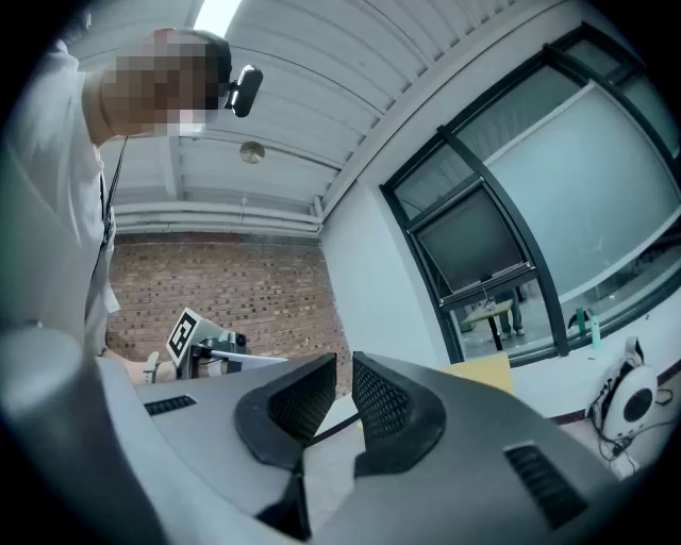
How far is the brick wall at (246, 288) from where the picture was taken? In meters, please. Use a full sentence. Answer N/A if you can't see it. Looking through the camera, the brick wall at (246, 288) is about 1.58 meters away.
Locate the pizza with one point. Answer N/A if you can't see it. N/A
